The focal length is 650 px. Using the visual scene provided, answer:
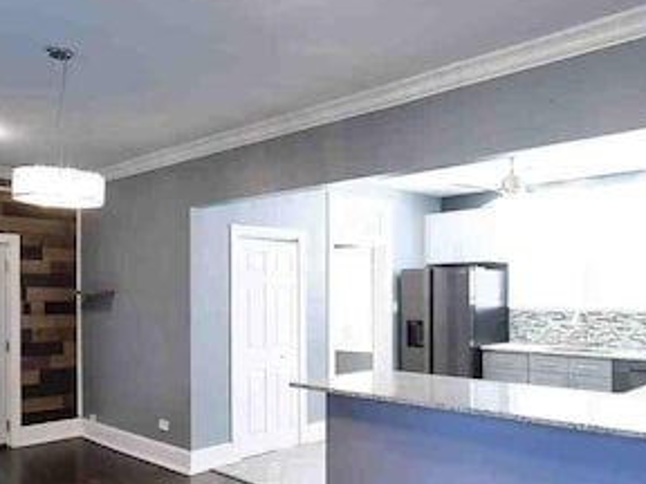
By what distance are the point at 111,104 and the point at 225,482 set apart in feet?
9.65

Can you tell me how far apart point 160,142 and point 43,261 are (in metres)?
2.19

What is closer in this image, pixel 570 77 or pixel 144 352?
pixel 570 77

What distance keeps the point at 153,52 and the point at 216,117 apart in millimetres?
1256

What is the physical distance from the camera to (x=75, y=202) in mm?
3638

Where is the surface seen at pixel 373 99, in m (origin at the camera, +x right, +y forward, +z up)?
(0.32, 4.08, 0.86)

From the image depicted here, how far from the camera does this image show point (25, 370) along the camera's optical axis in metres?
6.46

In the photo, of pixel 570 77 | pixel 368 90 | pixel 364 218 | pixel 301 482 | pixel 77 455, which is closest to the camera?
pixel 570 77

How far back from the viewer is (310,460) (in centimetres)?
560

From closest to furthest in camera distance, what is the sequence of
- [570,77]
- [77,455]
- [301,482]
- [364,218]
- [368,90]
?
[570,77], [368,90], [301,482], [77,455], [364,218]

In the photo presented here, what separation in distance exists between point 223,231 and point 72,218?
2091 mm

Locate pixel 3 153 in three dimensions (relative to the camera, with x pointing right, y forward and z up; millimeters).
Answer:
(-2755, 5839, 733)

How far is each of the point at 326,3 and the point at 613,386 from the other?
14.2 feet

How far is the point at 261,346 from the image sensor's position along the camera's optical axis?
6.00 meters

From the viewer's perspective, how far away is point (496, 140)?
11.2 ft

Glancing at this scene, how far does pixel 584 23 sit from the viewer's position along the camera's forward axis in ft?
9.96

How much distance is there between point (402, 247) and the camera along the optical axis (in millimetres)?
7566

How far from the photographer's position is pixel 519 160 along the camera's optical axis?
592 centimetres

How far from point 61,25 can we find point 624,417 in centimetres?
314

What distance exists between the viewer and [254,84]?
3990 millimetres

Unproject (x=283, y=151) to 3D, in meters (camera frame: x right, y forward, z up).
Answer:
(-0.27, 4.77, 0.63)

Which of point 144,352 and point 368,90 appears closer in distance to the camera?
point 368,90
